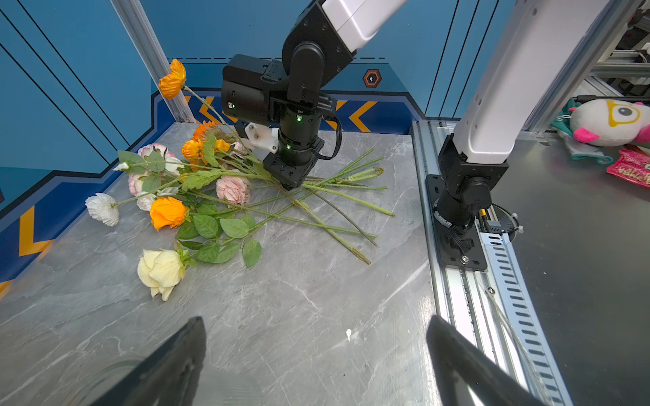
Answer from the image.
### How far away does the spot at pixel (240, 92) sit from the point where this was shot?
27.6 cm.

### How much distance separates the camera from the spot at pixel (154, 268)?
34.9 cm.

### Based on this photo, what's the distance between the spot at pixel (154, 268) and the spot at pixel (240, 92)?
28.0 cm.

### Camera-to-spot at pixel (367, 91) range?
60.9 cm.

